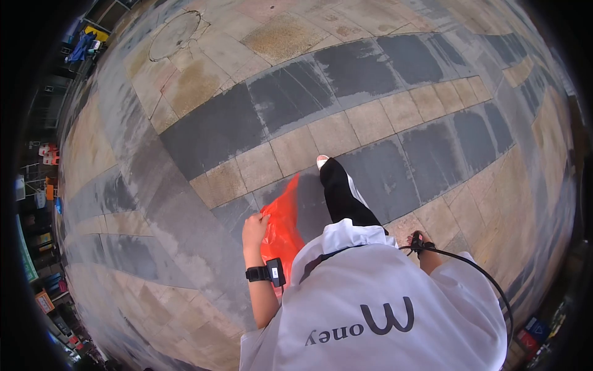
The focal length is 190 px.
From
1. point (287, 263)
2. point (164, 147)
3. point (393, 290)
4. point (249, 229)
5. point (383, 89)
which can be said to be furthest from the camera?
point (164, 147)

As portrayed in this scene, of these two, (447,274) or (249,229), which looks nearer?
(447,274)

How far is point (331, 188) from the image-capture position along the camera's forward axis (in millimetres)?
1017

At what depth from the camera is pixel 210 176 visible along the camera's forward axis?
148.2 centimetres

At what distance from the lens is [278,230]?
629 mm

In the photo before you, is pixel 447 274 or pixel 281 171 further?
pixel 281 171

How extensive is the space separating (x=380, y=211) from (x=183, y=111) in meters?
1.983

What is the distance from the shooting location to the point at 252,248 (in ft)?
1.472

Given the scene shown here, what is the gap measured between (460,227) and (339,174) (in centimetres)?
140.6

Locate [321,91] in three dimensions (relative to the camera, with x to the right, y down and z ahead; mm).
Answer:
(115, -824, 1329)

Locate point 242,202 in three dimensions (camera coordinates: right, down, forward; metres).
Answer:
(-0.521, 0.044, 1.483)

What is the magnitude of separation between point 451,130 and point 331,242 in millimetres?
1722

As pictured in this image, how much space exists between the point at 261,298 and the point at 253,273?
2.50 inches

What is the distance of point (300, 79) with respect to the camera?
132.7cm

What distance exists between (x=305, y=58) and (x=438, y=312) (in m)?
1.742

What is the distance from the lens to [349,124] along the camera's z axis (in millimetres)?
1323

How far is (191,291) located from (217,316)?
0.418 meters

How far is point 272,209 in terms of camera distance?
0.566 meters

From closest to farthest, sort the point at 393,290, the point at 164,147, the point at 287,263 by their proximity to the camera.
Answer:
1. the point at 393,290
2. the point at 287,263
3. the point at 164,147

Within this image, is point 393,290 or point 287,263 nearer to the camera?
point 393,290

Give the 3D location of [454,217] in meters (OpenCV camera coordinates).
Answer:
(1.364, 0.187, 1.375)

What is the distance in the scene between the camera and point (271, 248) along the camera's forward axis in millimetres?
637

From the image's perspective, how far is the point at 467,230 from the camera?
138.1 cm
